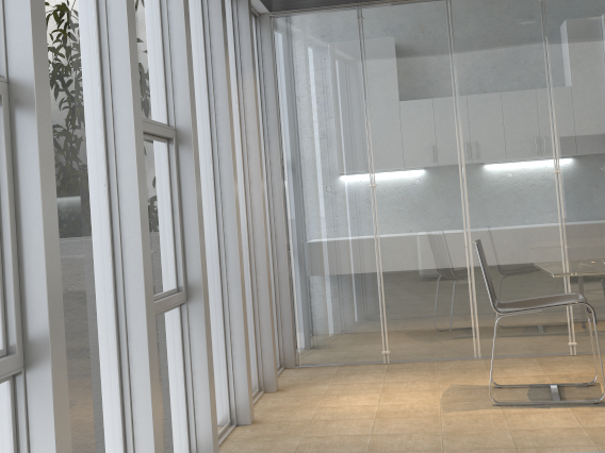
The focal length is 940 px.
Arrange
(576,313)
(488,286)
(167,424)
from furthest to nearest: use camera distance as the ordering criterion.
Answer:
(576,313), (488,286), (167,424)

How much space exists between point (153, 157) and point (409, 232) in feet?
10.6

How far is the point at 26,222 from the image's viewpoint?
263cm

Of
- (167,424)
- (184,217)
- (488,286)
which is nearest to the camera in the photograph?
(167,424)

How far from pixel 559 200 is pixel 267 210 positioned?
2131 mm

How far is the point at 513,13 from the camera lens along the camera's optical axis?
272 inches

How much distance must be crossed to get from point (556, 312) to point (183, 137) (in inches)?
141

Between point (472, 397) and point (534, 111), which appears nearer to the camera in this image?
point (472, 397)

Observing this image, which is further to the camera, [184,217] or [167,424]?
[184,217]

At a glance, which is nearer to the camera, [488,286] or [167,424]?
[167,424]

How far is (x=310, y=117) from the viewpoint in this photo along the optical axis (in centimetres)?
714

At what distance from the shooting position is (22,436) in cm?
264

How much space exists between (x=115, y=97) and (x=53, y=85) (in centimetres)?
49

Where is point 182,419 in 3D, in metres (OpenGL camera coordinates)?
(-0.55, -0.88, -4.38)

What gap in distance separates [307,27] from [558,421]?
3.54 metres

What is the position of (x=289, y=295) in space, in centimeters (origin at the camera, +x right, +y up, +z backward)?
(-10, -51, -717)

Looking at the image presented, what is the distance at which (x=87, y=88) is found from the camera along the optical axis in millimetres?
3379

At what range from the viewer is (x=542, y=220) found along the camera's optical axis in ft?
22.7

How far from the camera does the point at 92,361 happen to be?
10.7ft

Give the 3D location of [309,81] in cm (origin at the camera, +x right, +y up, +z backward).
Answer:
(5, 110, -713)

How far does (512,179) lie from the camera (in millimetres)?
6949

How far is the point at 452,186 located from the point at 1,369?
16.3 feet

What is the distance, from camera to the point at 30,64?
2619 millimetres
